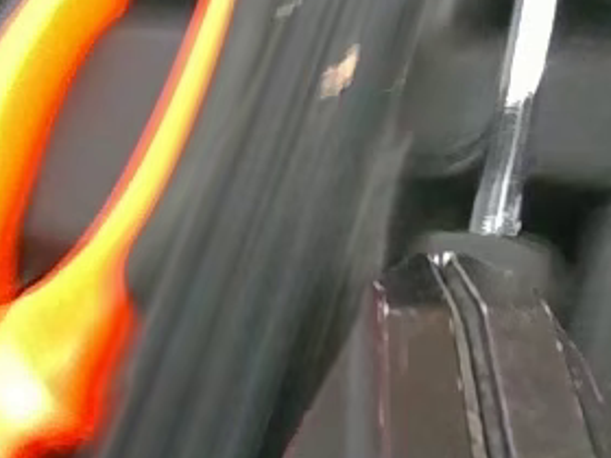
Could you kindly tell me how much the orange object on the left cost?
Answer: I can't tell from the photo.
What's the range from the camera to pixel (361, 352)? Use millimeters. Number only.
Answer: 74
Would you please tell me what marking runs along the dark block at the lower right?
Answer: Raised ridges or grooves run lengthwise along it.
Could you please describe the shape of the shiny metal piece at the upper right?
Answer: It is long, thin and straight, like a rod.
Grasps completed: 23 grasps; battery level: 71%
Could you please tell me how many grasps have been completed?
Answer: 23 grasps have been completed.
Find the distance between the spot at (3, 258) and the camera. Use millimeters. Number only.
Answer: 130
